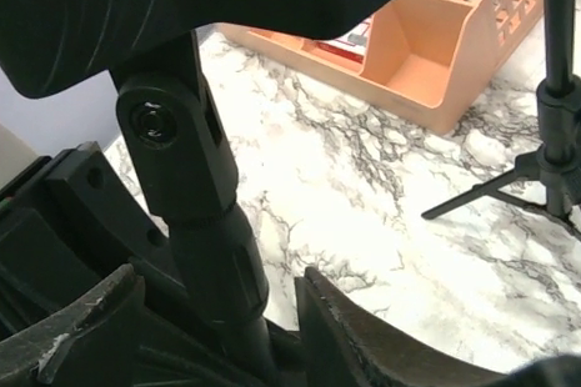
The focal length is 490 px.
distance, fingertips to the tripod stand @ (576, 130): 188 mm
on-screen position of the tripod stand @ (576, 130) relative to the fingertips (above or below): above
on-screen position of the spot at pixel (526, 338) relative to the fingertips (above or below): below
